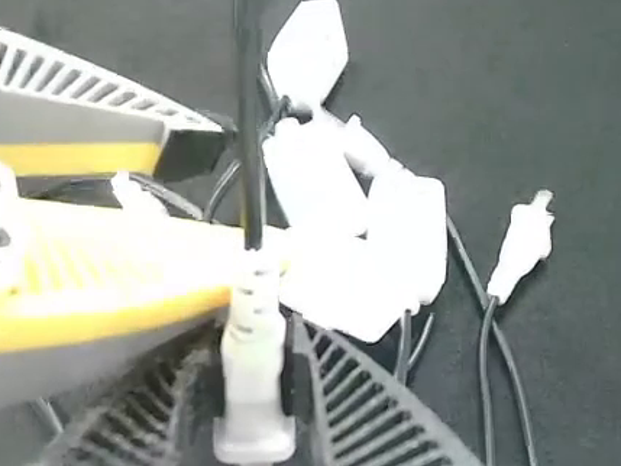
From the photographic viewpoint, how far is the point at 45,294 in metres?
0.08

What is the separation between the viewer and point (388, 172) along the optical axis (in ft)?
0.90

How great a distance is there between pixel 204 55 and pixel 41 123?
217 millimetres

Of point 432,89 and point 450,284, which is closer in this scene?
point 450,284

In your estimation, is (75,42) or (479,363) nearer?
(479,363)

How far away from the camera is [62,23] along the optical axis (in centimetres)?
33.1

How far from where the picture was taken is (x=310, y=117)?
29.6 centimetres

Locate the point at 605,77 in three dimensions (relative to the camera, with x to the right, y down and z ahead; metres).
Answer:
(0.153, -0.081, 0.350)

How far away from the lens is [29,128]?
12.1 cm

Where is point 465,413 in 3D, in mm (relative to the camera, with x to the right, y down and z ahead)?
(55, 64, 235)

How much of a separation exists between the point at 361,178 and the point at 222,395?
0.577ft

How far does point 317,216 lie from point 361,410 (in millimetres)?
153

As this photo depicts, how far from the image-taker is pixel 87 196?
270 millimetres

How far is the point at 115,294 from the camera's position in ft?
0.29

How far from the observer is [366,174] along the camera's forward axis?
0.907 ft

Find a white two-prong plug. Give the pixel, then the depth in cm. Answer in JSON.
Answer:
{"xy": [251, 400], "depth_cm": 11.4}

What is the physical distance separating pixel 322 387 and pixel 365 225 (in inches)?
5.88

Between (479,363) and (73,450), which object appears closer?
(73,450)
